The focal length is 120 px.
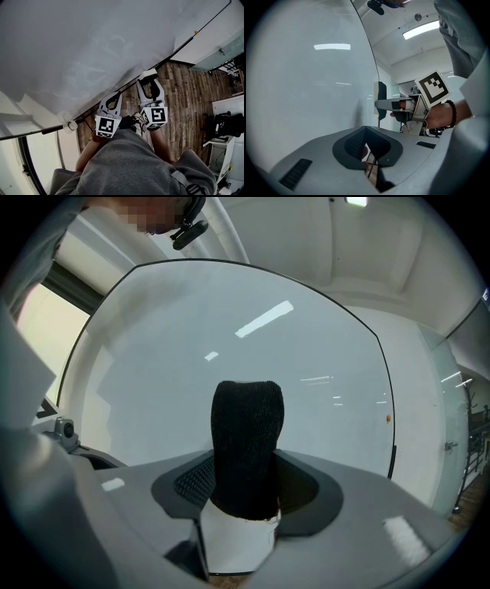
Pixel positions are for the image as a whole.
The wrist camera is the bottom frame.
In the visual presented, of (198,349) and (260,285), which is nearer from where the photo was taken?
(198,349)

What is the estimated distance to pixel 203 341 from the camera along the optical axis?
7.55 inches

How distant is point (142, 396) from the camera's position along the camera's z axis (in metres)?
0.151

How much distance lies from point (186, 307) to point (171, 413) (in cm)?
21.9

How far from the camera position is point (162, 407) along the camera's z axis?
0.511 ft

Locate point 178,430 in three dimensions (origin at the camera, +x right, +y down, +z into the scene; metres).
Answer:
(-0.103, 0.059, 0.154)

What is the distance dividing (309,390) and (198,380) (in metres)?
0.207

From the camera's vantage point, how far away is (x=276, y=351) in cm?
21.7

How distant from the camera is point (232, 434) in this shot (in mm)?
96

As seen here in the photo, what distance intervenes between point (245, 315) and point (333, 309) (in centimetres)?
38.8

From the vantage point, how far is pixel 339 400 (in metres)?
0.229

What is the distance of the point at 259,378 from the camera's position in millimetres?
197

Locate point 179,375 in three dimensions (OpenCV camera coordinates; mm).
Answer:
(-108, -26, 171)

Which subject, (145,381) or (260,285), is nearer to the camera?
(145,381)

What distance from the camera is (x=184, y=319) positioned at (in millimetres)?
193

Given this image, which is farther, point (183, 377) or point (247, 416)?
point (183, 377)

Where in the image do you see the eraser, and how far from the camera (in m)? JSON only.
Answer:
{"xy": [247, 443], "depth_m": 0.093}

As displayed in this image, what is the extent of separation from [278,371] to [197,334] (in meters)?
0.167
